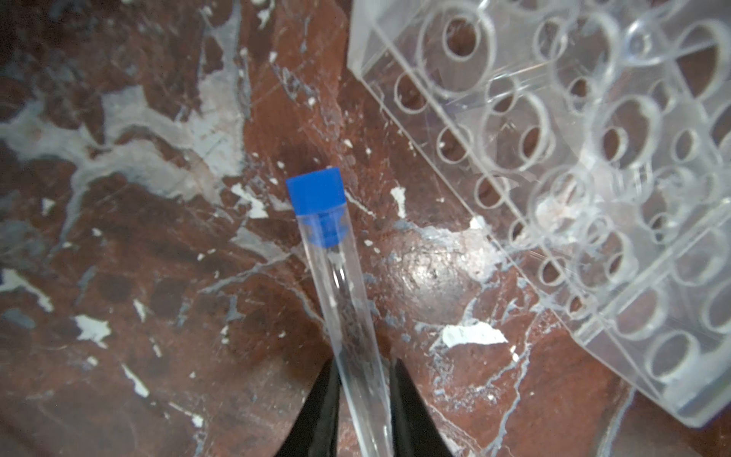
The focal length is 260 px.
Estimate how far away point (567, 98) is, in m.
0.08
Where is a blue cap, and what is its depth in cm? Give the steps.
Location: (316, 189)
Endpoints: (311, 172), (330, 247)
Size in the image = √((330 − 311)² + (247 − 172)²) = 77 px
Real size ≈ 2.3 cm
Depth = focal length × real size / size in the image = 260 × 2.3 / 77 = 7.8 cm
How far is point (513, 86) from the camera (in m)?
0.08
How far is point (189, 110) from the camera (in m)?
0.07
